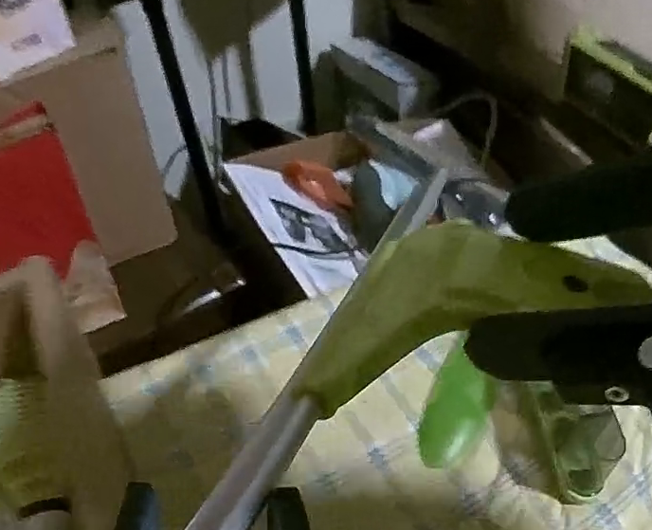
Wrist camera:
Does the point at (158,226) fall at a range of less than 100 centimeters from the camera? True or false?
true
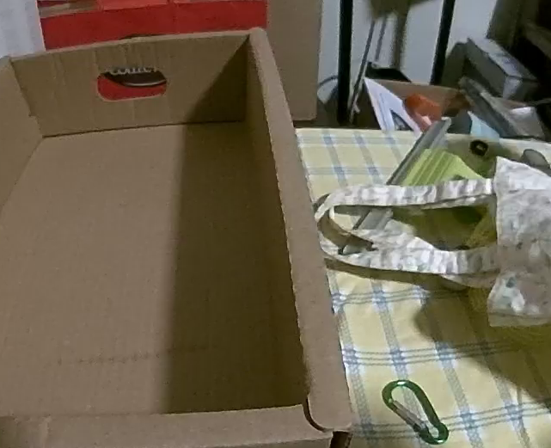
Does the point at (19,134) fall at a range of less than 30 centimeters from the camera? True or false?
false
